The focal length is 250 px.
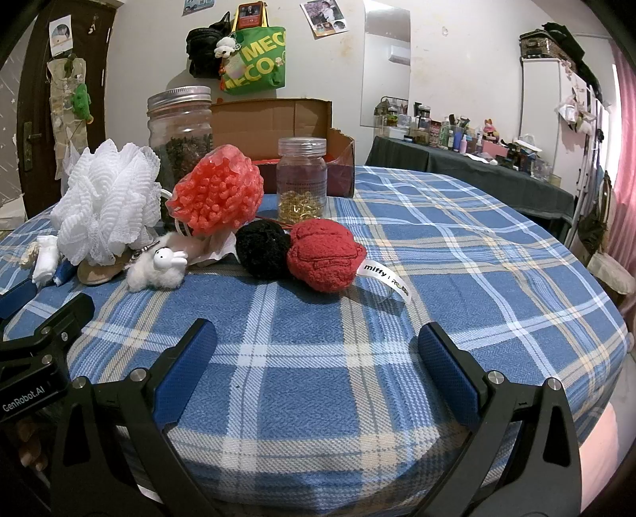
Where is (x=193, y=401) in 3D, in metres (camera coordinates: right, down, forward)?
(-0.048, 0.058, 0.075)

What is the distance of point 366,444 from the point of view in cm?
6.4

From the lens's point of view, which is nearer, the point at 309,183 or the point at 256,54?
the point at 309,183

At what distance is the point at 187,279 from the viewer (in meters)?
0.144

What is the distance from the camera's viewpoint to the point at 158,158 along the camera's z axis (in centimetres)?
15.3

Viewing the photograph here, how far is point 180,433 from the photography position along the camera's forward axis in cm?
6.1

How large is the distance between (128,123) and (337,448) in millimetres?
1883

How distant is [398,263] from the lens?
0.550ft

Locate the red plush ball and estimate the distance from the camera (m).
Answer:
[322,255], 0.128 m

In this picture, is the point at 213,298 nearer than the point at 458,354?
No

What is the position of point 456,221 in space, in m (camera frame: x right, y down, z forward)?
(0.164, -0.038, 0.251)

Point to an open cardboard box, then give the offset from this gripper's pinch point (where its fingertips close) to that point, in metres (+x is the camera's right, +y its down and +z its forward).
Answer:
[278,119], offset (-0.080, -0.320, 0.333)

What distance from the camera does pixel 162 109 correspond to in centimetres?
13.3

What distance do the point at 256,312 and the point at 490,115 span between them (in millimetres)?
1955

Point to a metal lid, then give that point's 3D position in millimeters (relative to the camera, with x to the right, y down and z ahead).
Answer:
[179,98], at (-101, -115, 134)

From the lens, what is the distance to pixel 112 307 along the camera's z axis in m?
0.112

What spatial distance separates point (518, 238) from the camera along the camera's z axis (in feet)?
0.714

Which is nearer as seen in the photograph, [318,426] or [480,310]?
[318,426]

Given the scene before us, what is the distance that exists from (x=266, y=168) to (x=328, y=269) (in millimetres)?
186

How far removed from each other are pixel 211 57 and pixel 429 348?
1.410 m
